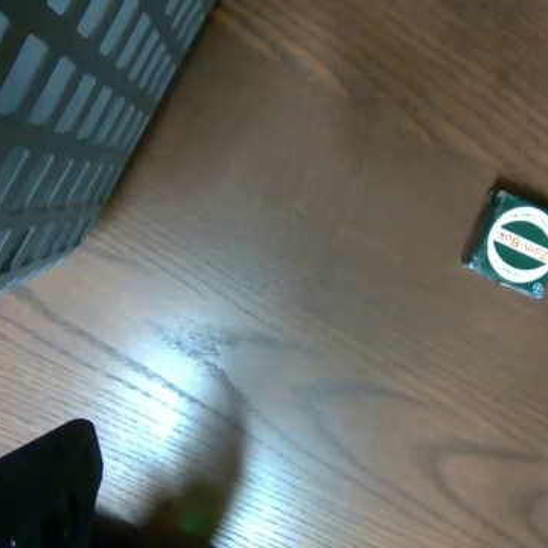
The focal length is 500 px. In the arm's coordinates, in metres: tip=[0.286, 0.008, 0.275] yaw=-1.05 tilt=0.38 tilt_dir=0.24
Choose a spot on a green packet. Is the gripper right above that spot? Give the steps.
Green packet: at (516, 248)
Where the gripper would land: (292, 285)
Offset right in the picture ≈ 0.163 m
Offset up in the picture ≈ 0.029 m
Picture right, in the arm's axes = (cos(yaw), sin(yaw)) = (cos(-1.05), sin(-1.05)) = (0.498, -0.867)
Picture up, in the arm's axes = (-sin(yaw), cos(yaw)) = (0.867, 0.498)
Move = offset right × picture right + offset up × picture up = 0.163 × (0.498, -0.867) + 0.029 × (0.867, 0.498) = (0.106, -0.127) m
Goal = tip + move = (0.286, 0.008) + (0.106, -0.127) = (0.392, -0.119) m
Distance to move = √(0.106² + (-0.127)²) = 0.165 m
Lined up (within 0.02 m)? 0.165 ≥ 0.02, so no
